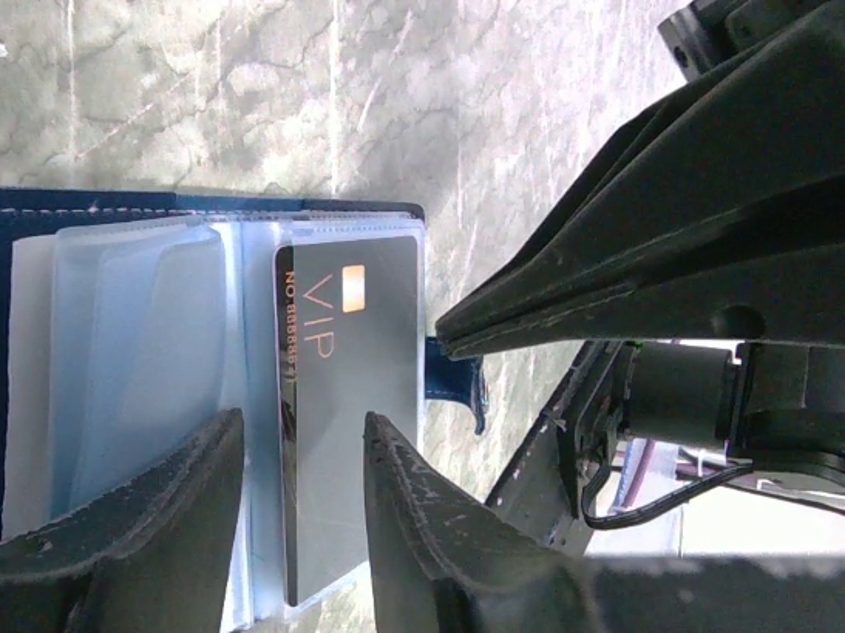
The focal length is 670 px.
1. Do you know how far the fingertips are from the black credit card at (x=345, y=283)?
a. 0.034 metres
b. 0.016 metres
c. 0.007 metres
a.
